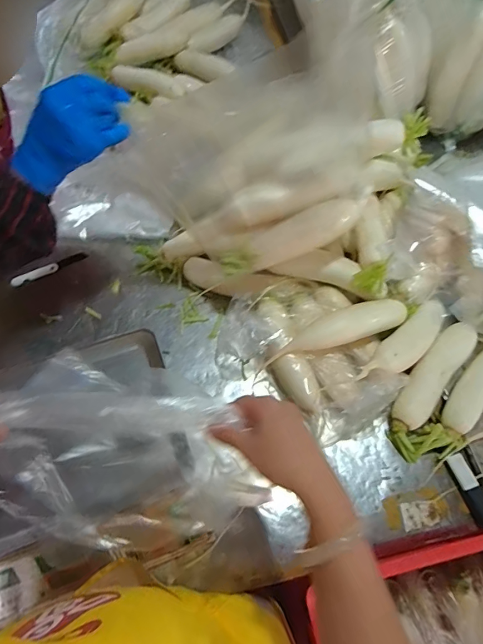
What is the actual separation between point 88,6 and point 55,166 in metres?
0.881

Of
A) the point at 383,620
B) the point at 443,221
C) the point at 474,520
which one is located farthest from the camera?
the point at 443,221

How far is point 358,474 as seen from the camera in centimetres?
64.4

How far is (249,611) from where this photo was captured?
496 millimetres

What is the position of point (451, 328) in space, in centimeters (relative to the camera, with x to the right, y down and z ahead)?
(37.0, 1.2, 71.1)

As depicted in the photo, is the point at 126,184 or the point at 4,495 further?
the point at 126,184

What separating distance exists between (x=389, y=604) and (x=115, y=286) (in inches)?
26.93

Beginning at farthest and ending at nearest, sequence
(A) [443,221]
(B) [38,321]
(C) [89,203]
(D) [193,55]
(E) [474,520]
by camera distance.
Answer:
(D) [193,55] > (C) [89,203] > (B) [38,321] > (A) [443,221] > (E) [474,520]

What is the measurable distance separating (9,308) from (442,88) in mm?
1037

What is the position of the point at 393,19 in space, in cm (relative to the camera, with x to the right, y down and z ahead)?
(28.9, -57.3, 76.3)

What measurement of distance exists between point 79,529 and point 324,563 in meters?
0.221

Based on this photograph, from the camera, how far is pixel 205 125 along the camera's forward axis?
33.67 inches

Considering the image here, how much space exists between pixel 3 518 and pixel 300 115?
36.54 inches

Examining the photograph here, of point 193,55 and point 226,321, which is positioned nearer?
point 226,321

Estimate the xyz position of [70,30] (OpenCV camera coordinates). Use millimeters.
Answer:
(-460, -785, 1083)

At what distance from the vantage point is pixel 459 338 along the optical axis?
0.696 m

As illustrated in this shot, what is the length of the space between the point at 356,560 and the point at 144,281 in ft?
2.100

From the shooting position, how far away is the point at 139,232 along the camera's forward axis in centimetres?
83.9

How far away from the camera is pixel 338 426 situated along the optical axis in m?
0.674

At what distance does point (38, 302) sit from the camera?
79.9 cm

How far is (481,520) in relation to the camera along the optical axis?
0.619 m

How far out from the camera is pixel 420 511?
2.031ft

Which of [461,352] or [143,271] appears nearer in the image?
[461,352]
